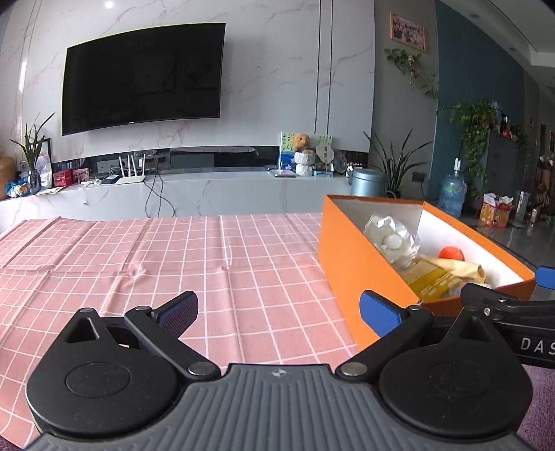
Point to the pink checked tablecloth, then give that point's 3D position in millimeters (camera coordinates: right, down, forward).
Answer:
(174, 263), at (-179, 53, 411)

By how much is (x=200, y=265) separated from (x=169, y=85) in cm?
151.6

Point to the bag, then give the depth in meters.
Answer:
(391, 238), 0.309 meters

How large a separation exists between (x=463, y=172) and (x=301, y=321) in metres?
2.751

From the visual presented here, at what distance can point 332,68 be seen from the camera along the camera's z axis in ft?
5.395

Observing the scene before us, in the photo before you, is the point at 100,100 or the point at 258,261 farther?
the point at 100,100

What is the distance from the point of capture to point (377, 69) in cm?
173.0

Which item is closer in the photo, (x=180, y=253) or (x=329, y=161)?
(x=180, y=253)

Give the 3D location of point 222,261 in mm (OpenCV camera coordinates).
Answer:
(-98, 49, 431)

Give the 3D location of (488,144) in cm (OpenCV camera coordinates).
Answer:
(211.8, -90.1, 187.9)

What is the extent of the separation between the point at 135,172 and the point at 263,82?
1087mm

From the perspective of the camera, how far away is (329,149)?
71.93 inches

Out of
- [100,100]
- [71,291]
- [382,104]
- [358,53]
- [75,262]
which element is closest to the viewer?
[71,291]

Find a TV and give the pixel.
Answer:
[143, 76]

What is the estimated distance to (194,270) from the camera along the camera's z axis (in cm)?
39.9

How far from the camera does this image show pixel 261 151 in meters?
1.805

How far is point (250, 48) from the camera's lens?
58.13 inches

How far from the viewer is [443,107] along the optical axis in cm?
193.6

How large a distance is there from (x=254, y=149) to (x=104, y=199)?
110.4 cm

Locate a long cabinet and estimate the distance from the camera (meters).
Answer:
[208,190], 1.558 meters

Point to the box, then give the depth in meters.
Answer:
(350, 263), 0.297 meters

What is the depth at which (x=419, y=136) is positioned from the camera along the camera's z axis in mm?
2024
